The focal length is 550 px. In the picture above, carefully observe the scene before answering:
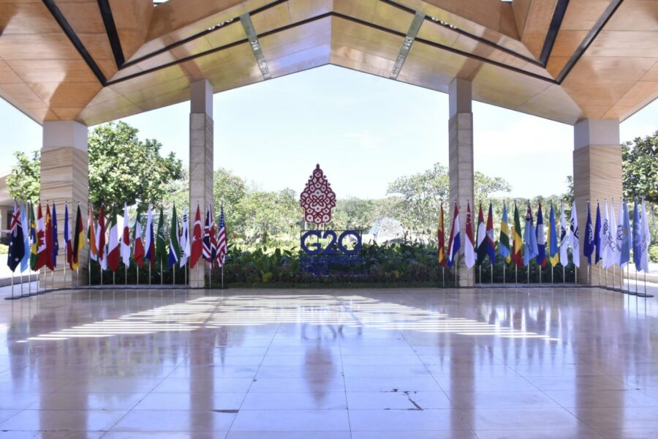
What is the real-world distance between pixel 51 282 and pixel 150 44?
682 centimetres

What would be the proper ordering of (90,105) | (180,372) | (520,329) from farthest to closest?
(90,105), (520,329), (180,372)

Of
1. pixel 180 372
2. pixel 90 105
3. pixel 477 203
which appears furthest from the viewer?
pixel 477 203

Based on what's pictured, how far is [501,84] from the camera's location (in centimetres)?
1440

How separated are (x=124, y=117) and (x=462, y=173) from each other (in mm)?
9676

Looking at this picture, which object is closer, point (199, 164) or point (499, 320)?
point (499, 320)

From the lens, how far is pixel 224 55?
13.4 metres

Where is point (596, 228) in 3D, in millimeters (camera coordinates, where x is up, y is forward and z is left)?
(-220, 13203, -6424)

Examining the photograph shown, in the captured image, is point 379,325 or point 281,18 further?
point 281,18

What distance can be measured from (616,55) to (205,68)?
368 inches

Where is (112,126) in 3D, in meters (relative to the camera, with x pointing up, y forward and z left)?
(3.41, 20.08, 7.93)

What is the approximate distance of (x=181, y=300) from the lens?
39.0 feet

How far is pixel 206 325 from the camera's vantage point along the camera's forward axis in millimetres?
8312

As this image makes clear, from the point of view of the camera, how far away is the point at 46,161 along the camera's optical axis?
14344 mm

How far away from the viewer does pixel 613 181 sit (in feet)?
46.9

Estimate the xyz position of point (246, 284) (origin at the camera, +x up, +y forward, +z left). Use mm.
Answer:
(-1739, 14758, 2210)

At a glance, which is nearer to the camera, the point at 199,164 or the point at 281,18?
the point at 281,18

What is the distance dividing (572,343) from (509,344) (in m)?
0.80

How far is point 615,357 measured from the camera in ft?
20.1

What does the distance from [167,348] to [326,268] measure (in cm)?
836

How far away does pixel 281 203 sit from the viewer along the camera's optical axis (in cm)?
2900

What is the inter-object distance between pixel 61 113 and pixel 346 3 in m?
7.75

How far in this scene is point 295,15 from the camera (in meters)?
12.1
